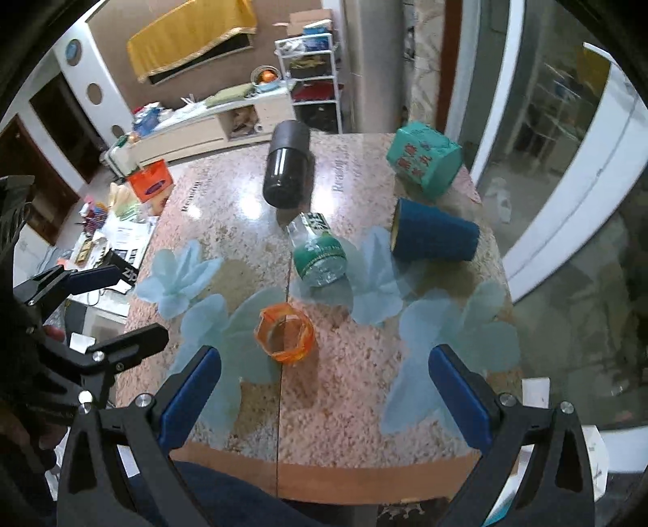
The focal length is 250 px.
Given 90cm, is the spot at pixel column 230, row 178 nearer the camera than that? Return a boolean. True
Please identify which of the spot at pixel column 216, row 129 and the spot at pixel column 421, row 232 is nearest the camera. Comparing the spot at pixel column 216, row 129 with the spot at pixel column 421, row 232, the nearer to the camera is the spot at pixel column 421, row 232.
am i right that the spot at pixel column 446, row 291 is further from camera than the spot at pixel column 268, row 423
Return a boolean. True
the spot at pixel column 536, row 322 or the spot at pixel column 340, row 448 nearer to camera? Between the spot at pixel column 536, row 322 and the spot at pixel column 340, row 448, the one more in the foreground is the spot at pixel column 340, row 448.
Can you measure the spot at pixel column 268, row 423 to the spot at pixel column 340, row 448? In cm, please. The direct distance between the spot at pixel column 268, row 423 and the spot at pixel column 340, row 448 works out to 9.4cm.
